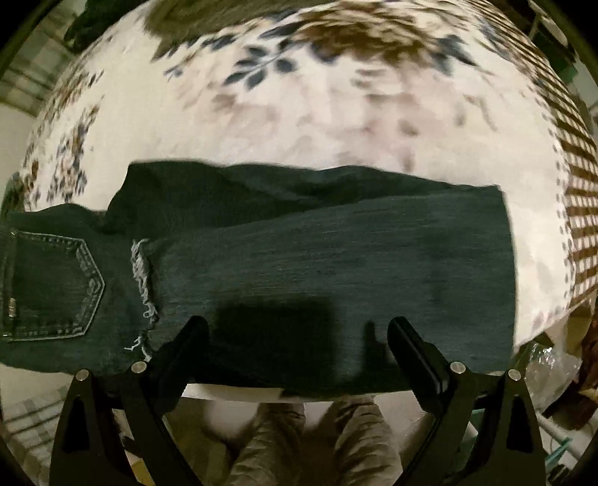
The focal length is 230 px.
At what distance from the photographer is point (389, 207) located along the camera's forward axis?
0.112 m

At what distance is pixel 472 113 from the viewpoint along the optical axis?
0.412 feet

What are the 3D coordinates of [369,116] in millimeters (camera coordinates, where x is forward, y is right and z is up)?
(140, 52, 99)

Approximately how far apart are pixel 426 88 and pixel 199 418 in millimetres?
854

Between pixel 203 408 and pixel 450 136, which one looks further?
pixel 203 408

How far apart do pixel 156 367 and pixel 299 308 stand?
7.1 centimetres

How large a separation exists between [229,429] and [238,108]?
2.404ft

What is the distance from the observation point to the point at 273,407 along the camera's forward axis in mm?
471

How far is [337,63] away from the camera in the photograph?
148mm

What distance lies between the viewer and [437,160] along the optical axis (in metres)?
0.131

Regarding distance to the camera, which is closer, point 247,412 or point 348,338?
point 348,338

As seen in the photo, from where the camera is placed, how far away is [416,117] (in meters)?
0.135

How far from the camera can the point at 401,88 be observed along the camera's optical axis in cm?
13.8

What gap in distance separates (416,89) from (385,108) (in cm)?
4.3

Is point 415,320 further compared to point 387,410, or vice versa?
point 387,410

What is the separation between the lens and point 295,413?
0.465 meters

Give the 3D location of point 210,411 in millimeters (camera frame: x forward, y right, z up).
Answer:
(505, -253, -457)
